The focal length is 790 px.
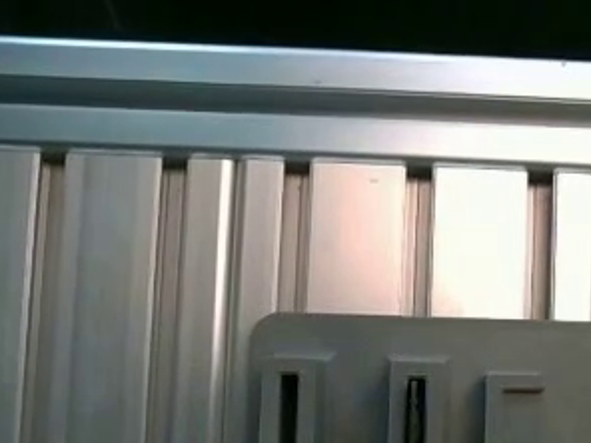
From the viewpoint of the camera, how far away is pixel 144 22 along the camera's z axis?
115.6 centimetres

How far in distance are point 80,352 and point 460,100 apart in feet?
0.477

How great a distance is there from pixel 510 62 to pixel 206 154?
0.103 metres

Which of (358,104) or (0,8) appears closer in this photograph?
(358,104)

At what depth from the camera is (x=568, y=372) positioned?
0.760 feet

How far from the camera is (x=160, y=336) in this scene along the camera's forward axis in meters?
0.259

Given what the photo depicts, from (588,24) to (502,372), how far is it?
97.0 centimetres

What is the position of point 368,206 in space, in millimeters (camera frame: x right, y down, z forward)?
(24, -5, 258)

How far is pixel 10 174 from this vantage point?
276 millimetres

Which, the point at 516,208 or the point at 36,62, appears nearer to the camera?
the point at 516,208

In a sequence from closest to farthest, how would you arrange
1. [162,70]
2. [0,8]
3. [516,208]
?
1. [516,208]
2. [162,70]
3. [0,8]

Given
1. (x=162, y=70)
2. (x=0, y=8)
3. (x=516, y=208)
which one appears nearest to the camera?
(x=516, y=208)

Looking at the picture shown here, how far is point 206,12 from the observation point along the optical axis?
1148mm

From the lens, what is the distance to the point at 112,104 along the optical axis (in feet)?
0.922

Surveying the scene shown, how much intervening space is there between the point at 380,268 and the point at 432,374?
1.79 inches

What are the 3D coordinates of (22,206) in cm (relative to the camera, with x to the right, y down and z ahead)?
(-8.6, -0.4, 27.3)

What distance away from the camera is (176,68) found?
0.274m

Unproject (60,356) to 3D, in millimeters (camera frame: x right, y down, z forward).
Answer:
(-73, 43, 262)

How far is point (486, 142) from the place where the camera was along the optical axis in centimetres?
25.7

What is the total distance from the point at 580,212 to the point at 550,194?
1.2 cm

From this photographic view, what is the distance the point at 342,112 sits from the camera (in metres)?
0.270

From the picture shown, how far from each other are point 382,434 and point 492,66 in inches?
4.87

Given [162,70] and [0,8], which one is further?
[0,8]
